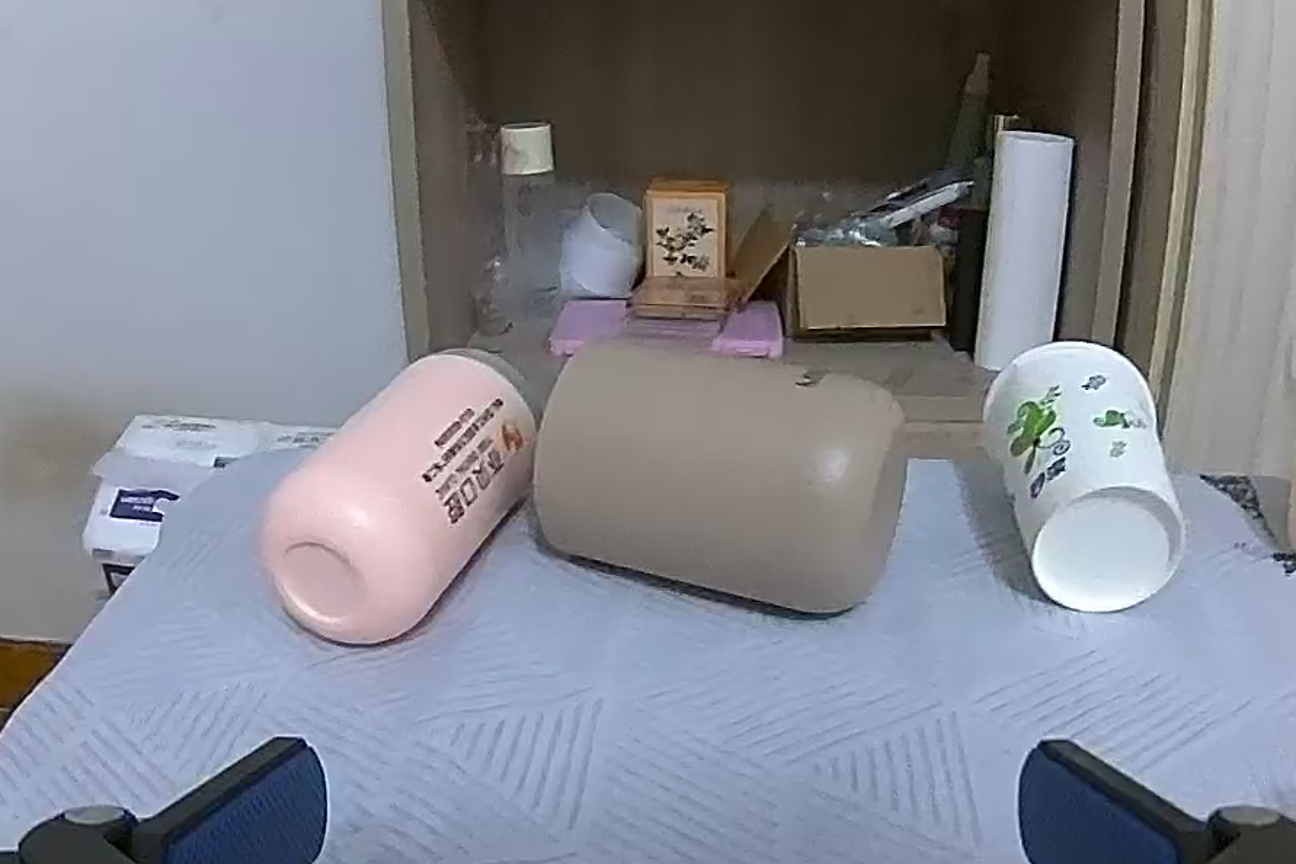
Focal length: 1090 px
Which half of the photo should I crop off to remove the pink bottle at 368,533, left or right? Answer: left
Suppose I rotate this shot 90° clockwise to make it portrait. Will the pink bottle at 368,533 sit lower or higher in the frame than the beige cylinder at 757,480? Answer: higher
